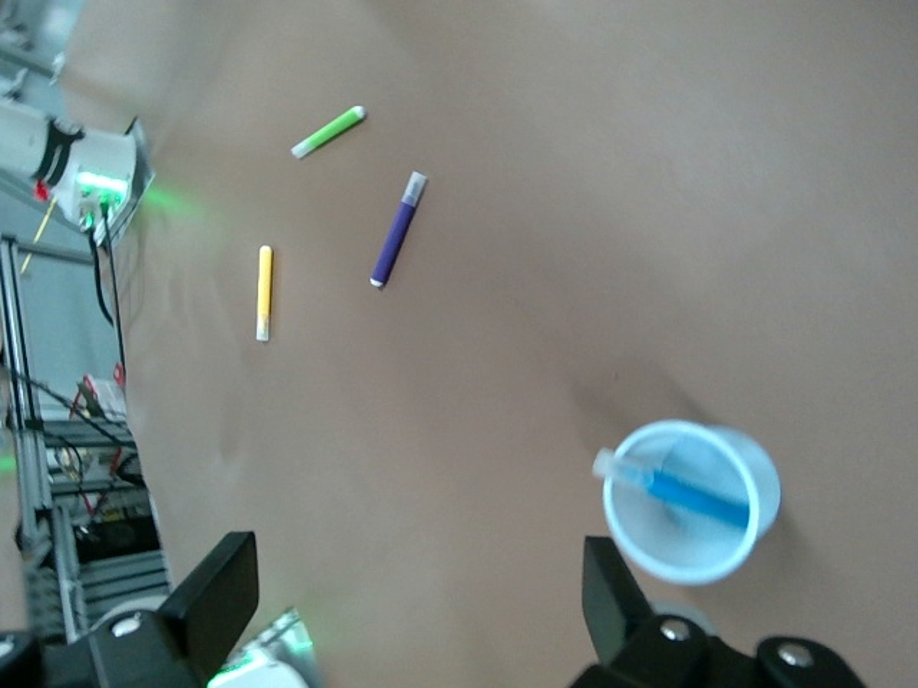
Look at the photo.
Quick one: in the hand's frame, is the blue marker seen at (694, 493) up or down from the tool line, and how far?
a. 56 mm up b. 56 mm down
b
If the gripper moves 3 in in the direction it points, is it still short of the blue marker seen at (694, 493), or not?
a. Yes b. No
a
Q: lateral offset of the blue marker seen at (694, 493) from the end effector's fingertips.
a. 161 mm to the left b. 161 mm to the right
b
